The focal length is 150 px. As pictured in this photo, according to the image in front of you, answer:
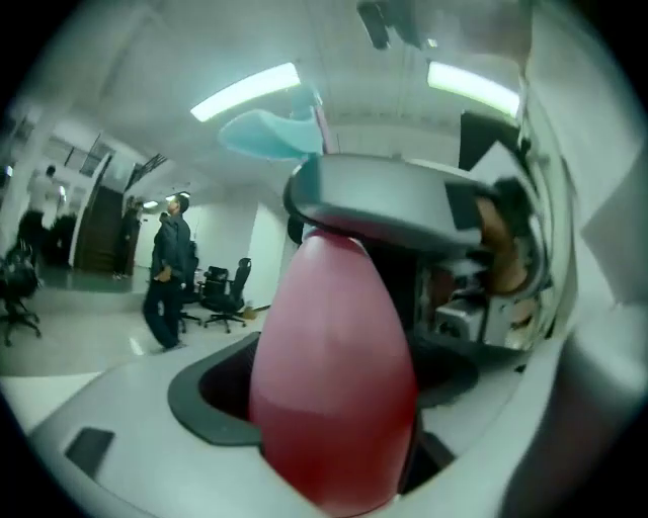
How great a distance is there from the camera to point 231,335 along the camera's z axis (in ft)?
5.610

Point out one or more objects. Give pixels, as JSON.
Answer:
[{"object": "red spray bottle", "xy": [334, 375]}]
